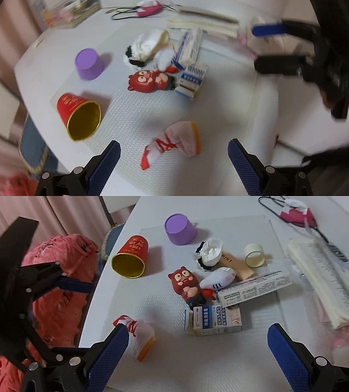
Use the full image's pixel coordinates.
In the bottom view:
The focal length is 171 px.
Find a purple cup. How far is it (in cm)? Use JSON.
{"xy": [180, 228], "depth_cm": 34.8}
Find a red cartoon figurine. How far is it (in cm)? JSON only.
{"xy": [188, 285], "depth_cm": 26.9}
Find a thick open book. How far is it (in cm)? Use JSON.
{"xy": [331, 281], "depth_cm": 21.3}
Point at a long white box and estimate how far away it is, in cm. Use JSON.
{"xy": [254, 287], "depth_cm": 22.7}
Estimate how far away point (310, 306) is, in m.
0.233
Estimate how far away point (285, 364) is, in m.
0.081
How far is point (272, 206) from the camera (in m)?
0.452
